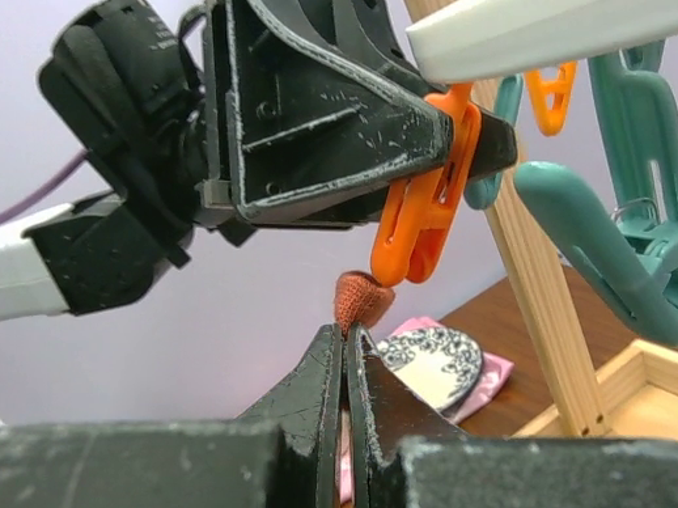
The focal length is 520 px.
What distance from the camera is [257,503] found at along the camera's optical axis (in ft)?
0.11

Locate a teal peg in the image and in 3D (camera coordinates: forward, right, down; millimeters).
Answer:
(642, 215), at (119, 71, -9)

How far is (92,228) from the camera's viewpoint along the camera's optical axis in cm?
28.5

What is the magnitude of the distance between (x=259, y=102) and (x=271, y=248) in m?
0.59

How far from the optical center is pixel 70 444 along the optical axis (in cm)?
3.3

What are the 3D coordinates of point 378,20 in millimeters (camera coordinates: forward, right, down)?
(219, 17, -98)

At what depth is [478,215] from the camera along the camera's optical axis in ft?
2.95

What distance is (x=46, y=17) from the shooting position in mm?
615

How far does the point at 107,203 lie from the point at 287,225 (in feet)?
0.46

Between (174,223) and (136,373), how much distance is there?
513 mm

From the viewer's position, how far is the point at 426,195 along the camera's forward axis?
148 mm

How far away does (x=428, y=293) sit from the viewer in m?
0.89

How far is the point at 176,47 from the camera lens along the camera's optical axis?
0.26 metres

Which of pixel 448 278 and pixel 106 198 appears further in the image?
pixel 448 278

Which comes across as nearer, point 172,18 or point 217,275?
point 172,18

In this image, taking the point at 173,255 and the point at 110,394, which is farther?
the point at 110,394

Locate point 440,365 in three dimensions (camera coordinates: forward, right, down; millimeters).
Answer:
(739, 147, 163)

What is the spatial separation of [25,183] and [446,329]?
607mm
